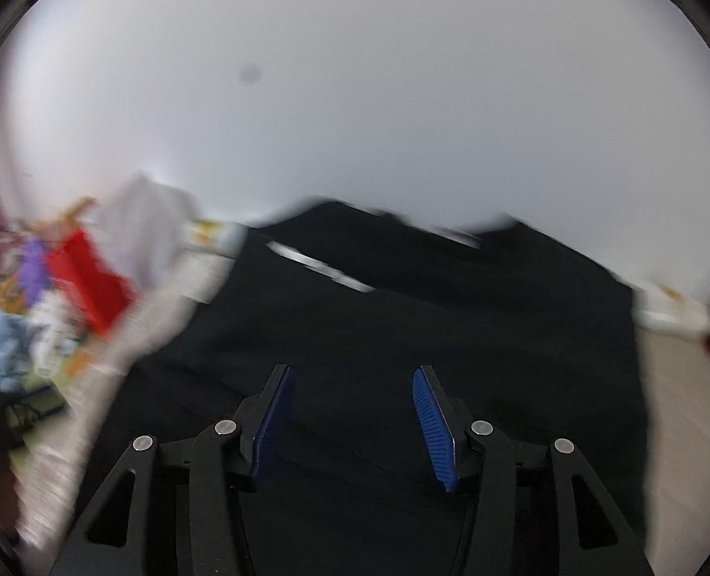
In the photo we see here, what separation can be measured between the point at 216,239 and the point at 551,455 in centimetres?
52.5

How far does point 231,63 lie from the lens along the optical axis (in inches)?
11.60

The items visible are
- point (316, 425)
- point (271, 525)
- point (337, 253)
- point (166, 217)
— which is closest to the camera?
point (271, 525)

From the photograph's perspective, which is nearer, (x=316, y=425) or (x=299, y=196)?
(x=316, y=425)

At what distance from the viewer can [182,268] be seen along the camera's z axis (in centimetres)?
43.3

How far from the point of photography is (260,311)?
0.332 m

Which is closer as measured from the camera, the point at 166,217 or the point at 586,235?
the point at 586,235

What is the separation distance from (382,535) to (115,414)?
1.021ft

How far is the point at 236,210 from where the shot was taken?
439 mm

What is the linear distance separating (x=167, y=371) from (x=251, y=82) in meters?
0.392

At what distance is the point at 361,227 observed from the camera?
1.211 ft

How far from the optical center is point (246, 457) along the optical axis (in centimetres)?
6.7

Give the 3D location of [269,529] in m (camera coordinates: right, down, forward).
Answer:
(-0.069, 0.198, 0.170)

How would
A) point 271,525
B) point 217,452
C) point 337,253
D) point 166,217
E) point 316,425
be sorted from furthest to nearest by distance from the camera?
point 166,217
point 337,253
point 316,425
point 271,525
point 217,452

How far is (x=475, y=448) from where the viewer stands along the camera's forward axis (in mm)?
71

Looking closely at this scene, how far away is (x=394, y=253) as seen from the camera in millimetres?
356

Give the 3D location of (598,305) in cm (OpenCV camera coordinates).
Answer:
(30.1, 1.9, 26.4)

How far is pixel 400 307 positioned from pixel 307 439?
177mm

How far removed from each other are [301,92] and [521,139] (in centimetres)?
27.5

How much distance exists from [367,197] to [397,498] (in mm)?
336

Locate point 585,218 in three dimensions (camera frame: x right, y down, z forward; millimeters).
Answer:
(299, -93, 280)

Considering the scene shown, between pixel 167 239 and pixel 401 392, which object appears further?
pixel 167 239

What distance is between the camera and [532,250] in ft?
1.041
